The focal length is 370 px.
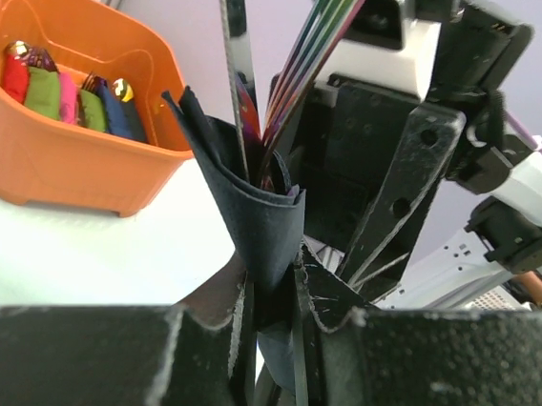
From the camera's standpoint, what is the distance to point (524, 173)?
0.340m

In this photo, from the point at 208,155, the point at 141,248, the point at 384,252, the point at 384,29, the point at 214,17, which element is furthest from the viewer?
the point at 214,17

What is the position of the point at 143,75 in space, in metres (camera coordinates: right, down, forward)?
(-0.258, -0.258, 0.755)

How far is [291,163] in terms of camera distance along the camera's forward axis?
200mm

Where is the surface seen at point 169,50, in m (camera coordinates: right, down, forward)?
(-0.194, -0.291, 0.711)

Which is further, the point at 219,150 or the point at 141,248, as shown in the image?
the point at 141,248

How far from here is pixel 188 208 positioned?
0.713 metres

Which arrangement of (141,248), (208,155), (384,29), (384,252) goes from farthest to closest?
(141,248) > (384,252) > (384,29) > (208,155)

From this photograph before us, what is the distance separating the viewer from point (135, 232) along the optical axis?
1.963ft

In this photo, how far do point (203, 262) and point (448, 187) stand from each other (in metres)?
0.517

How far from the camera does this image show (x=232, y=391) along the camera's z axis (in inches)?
2.55

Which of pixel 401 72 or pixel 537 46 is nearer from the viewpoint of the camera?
pixel 401 72

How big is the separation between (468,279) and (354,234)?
0.377 meters

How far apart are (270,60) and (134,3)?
32.8 centimetres

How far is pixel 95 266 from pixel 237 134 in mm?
497

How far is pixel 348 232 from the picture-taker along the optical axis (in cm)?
19.9

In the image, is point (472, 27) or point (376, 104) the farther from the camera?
point (472, 27)

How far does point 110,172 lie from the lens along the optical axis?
19.71 inches

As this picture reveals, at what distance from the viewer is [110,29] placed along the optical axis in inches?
27.66

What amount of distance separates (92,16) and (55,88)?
162mm

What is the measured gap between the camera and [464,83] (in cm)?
21.8

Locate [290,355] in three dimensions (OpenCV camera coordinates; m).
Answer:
(0.006, 0.050, 0.121)

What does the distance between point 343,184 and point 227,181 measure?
0.121 meters
